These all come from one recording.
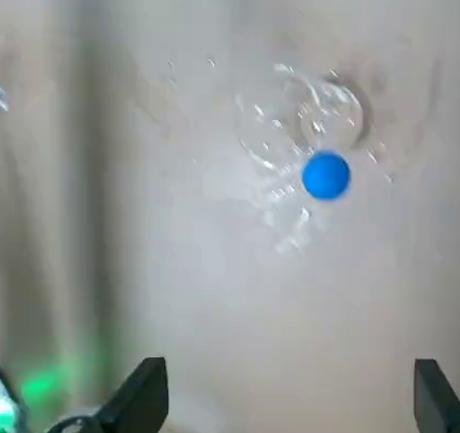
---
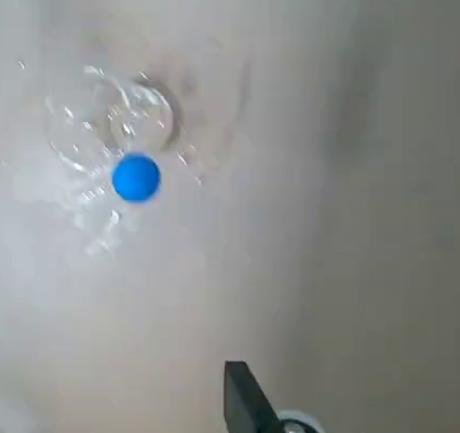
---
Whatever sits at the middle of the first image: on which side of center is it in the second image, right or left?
Left
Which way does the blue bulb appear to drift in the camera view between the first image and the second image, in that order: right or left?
Left
